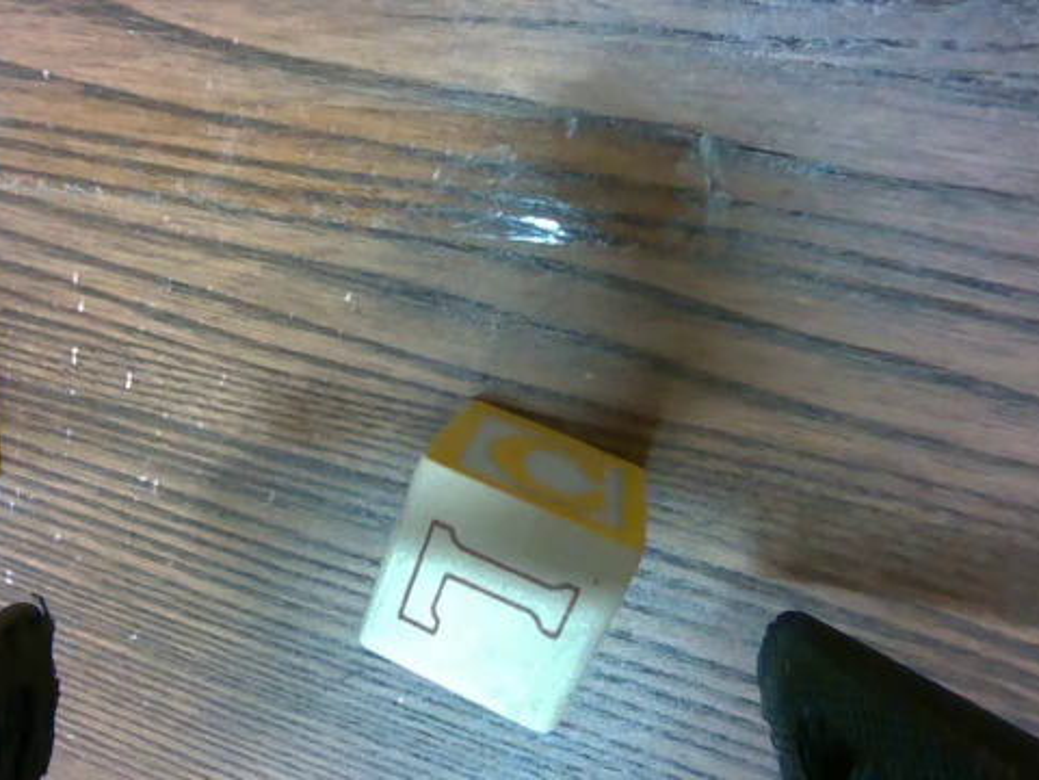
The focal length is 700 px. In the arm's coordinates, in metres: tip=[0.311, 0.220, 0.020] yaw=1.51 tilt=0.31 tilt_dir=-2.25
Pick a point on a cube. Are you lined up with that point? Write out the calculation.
Cube: at (520, 538)
Where the gripper would land: (423, 644)
Error right in the picture ~ 0.013 m
Error up in the picture ~ 0.017 m
Picture right, in the arm's axes = (cos(yaw), sin(yaw)) = (cos(1.51), sin(1.51)) = (0.061, 0.998)
Picture up, in the arm's axes = (-sin(yaw), cos(yaw)) = (-0.998, 0.061)
Move = error right * picture right + error up * picture up = 0.013 * (0.061, 0.998) + 0.017 * (-0.998, 0.061) = (-0.016, 0.014) m
Target = tip + move = (0.311, 0.220) + (-0.016, 0.014) = (0.295, 0.234) m
Length of the move = sqrt((-0.016)**2 + 0.014**2) = 0.021 m
Lined up (within 0.02 m)? 0.021 >= 0.02, so no
